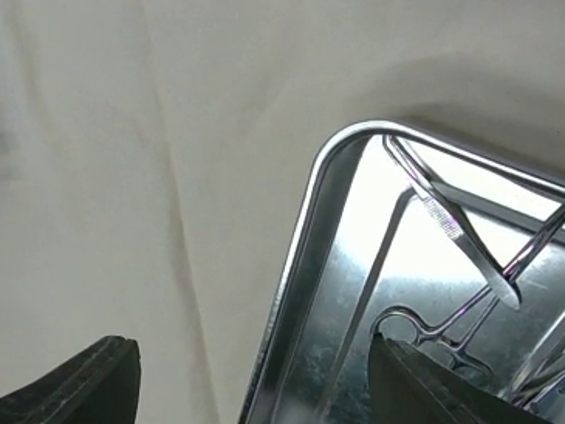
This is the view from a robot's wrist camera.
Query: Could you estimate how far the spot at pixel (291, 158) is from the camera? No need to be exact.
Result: 0.30 m.
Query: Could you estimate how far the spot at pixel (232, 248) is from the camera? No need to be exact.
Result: 0.33 m.
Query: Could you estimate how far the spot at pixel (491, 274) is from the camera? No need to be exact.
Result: 0.28 m.
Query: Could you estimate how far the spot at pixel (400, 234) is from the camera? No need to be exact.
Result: 0.29 m.
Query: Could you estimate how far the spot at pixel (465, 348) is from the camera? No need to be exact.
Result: 0.30 m.
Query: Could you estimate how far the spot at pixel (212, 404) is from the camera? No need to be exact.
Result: 0.38 m.
